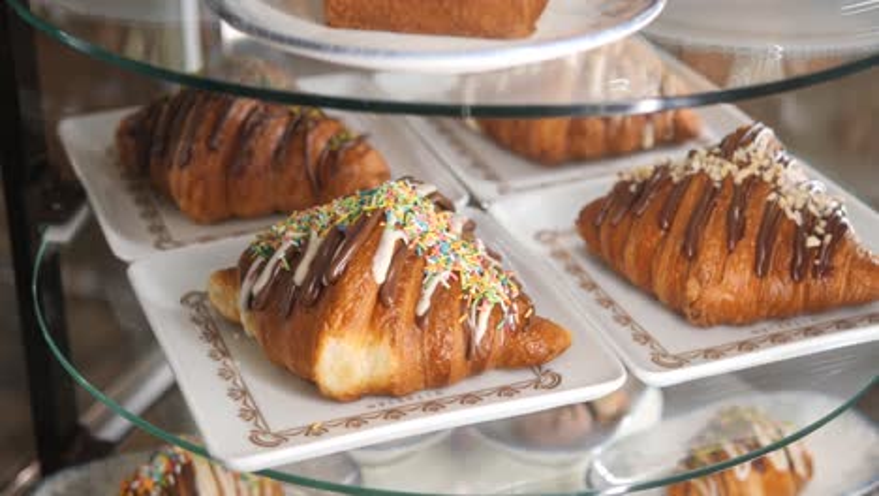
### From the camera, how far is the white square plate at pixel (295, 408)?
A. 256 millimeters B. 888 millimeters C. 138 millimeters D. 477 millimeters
B.

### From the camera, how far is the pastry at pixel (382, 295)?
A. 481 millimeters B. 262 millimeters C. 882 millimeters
C.

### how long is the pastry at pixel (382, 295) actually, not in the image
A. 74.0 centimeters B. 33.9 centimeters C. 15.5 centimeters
C.

